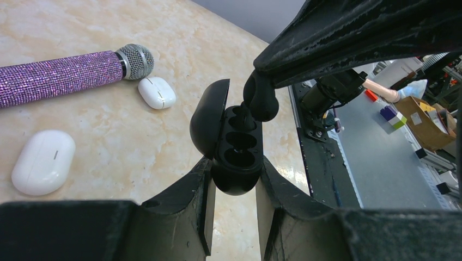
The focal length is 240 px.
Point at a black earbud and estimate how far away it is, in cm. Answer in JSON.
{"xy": [260, 98], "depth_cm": 9.7}
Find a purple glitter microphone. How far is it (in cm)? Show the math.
Pixel: (65, 76)
Edges: (71, 56), (78, 91)
Apparent size = sqrt((78 - 71)^2 + (91 - 56)^2) = 36 px
Actual size: about 4.0 cm
Distance from the camera = focal length * actual size / apparent size = 240 * 4.0 / 36 = 26.7 cm
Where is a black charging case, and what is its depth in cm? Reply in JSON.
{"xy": [238, 155], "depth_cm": 11.5}
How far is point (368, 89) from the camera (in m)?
0.881
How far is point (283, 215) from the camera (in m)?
0.076
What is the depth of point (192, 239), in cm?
8.3
